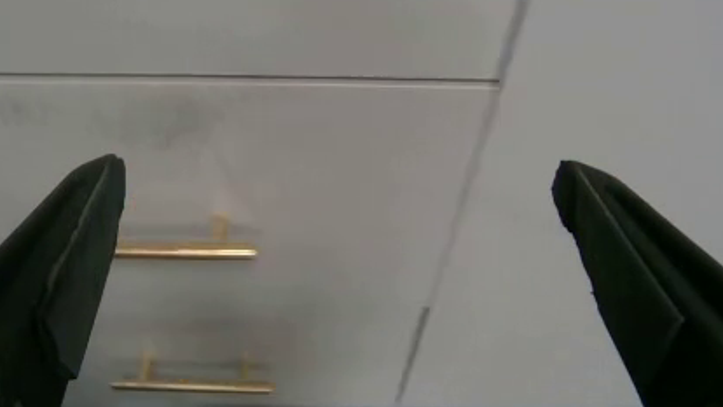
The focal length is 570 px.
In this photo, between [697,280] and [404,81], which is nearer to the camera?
[697,280]

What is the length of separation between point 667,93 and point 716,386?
0.343 m

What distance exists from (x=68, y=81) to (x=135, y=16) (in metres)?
0.063

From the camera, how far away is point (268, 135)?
364mm

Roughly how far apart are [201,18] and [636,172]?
13.12 inches

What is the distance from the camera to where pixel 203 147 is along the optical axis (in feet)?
1.200

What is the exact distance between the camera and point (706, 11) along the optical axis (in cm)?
32.7

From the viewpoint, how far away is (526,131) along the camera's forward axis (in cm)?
39.3

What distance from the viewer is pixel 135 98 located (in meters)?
0.325

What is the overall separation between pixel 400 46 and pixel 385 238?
0.640ft

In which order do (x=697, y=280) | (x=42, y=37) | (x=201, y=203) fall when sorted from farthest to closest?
(x=201, y=203) > (x=42, y=37) > (x=697, y=280)

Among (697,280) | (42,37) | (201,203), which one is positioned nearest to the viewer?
(697,280)

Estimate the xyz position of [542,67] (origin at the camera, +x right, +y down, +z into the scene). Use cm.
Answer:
(10.5, -8.1, 34.7)

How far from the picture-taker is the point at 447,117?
1.217ft

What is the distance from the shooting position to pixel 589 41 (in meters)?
0.335

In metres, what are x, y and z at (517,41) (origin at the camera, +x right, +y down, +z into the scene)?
(0.087, -0.091, 0.328)

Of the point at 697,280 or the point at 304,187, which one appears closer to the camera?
the point at 697,280

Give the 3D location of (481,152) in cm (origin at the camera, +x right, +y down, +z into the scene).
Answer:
(8.1, -3.5, 40.5)

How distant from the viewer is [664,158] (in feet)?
1.422

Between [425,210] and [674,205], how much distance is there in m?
0.204

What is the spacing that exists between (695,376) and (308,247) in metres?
0.400

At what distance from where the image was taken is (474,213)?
463 mm

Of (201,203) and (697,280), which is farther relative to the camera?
(201,203)
